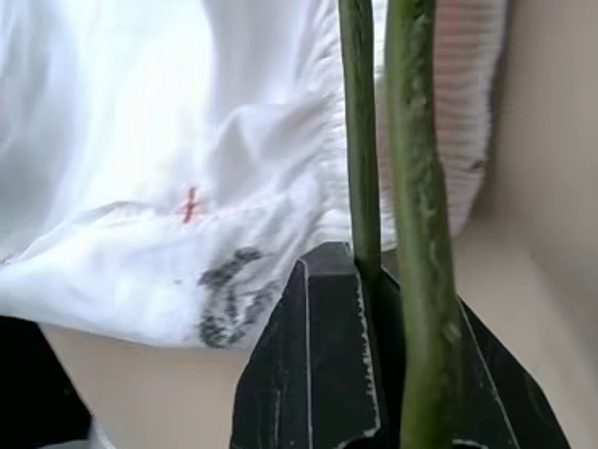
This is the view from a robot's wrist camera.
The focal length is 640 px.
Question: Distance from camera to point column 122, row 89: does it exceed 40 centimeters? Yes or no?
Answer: No

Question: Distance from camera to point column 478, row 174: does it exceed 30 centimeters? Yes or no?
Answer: No

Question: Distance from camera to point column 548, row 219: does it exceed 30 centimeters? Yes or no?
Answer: No

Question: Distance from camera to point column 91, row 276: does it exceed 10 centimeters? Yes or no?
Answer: Yes

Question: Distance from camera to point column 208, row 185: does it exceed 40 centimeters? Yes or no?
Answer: No

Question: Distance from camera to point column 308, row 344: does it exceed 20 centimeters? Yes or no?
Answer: No

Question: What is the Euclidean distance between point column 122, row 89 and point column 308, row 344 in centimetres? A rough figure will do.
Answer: 19 centimeters

